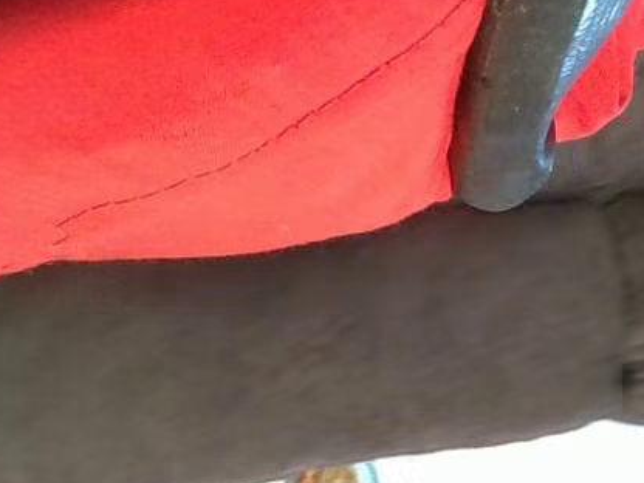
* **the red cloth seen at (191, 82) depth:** 2.2 inches
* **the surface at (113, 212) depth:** 2.7 inches
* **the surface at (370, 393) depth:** 19.3 inches
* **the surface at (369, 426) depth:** 19.6 inches
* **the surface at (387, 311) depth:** 19.3 inches
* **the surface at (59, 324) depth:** 18.7 inches
